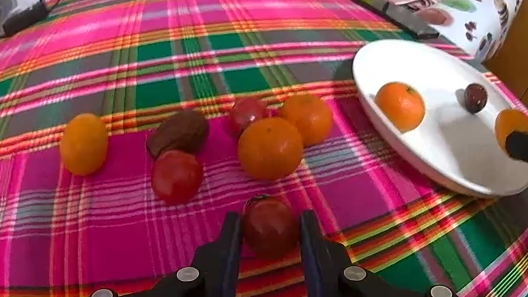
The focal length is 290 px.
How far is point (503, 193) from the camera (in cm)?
14.2
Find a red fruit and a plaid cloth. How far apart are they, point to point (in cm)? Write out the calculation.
Red fruit: at (270, 228), depth: about 10.9 cm
Plaid cloth: at (177, 52), depth: about 26.3 cm
Offset in the image plane: about 15.4 cm
Depth offset = 26.3 - 10.9 = 15.4 cm
Total distance = sqrt(offset in the image plane^2 + depth offset^2) = sqrt(15.4^2 + 15.4^2) = 21.8 cm
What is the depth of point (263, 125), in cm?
15.8
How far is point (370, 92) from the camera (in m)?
0.22
